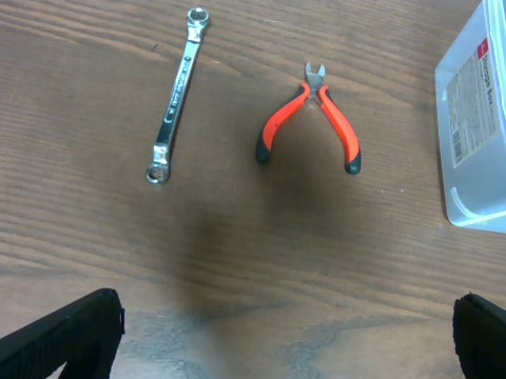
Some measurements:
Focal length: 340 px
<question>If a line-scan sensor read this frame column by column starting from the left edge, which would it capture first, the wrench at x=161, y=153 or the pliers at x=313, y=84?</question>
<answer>The wrench</answer>
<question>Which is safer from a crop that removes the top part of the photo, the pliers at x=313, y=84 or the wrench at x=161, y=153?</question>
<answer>The wrench</answer>
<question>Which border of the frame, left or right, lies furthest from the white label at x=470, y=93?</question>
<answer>Left</answer>
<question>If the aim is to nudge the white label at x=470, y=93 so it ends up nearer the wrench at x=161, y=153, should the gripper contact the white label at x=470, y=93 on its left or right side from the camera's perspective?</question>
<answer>Right</answer>
